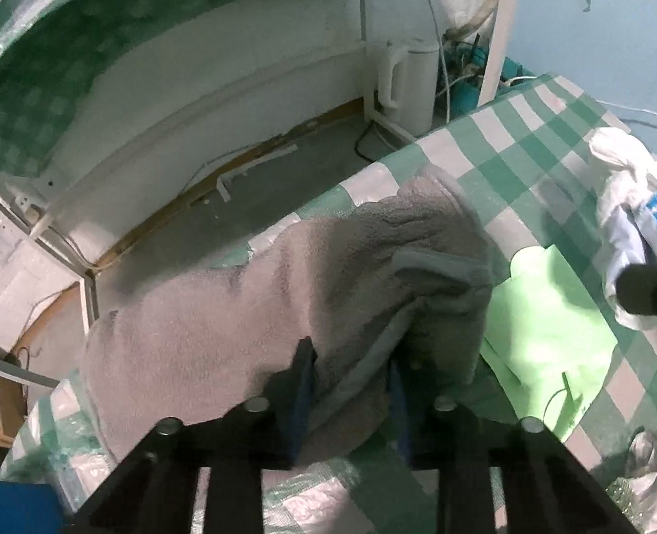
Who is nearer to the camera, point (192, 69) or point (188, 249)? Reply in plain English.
Looks like point (192, 69).
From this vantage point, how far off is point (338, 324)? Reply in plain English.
Maybe 4.0 in.
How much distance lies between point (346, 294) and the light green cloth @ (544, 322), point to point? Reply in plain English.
I'd say 4.4 in.
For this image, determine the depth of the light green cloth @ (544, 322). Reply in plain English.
5.0 in, roughly.
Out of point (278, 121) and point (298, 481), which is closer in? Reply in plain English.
Point (298, 481), by the look of it.
